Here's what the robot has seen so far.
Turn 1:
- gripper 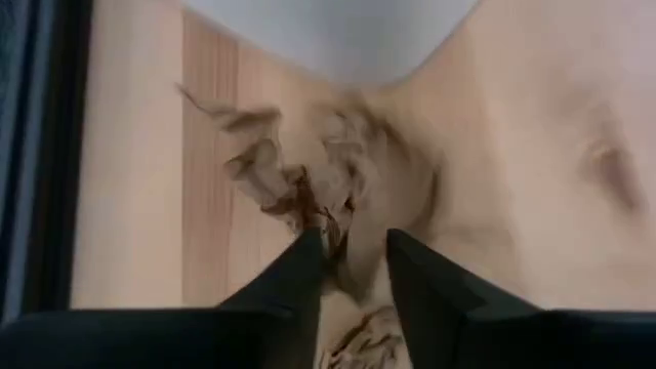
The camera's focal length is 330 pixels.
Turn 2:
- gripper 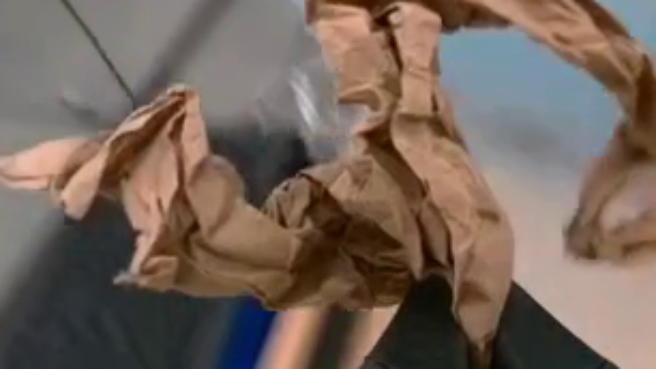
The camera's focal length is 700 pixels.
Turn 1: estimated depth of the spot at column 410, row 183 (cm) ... 12.5
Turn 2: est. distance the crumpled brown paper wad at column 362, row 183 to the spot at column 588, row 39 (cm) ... 4.0
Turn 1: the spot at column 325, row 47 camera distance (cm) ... 14.8
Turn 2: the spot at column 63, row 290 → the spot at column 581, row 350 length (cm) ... 71.0
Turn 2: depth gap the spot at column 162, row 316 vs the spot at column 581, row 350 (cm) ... 60.0
